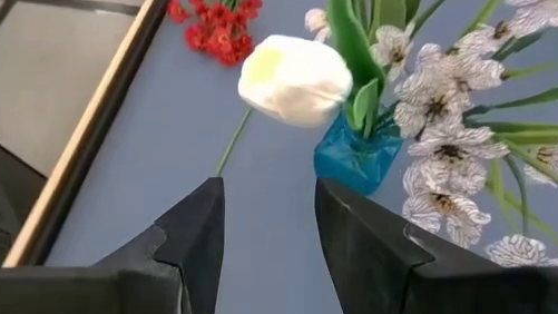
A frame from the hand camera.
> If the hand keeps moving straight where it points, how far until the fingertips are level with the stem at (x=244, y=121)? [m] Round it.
About 0.34 metres.
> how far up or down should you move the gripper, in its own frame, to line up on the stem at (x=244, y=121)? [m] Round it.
Go 0.09 metres down.
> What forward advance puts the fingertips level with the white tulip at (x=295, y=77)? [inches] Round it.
About 1 inch.
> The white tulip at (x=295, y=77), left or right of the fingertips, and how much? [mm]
10 millimetres to the right.
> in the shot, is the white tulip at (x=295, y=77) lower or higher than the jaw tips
The white tulip at (x=295, y=77) is higher in the shot.
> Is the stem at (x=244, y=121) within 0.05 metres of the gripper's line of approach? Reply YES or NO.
NO.
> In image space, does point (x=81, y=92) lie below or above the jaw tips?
Point (x=81, y=92) appears above the jaw tips in the shot.
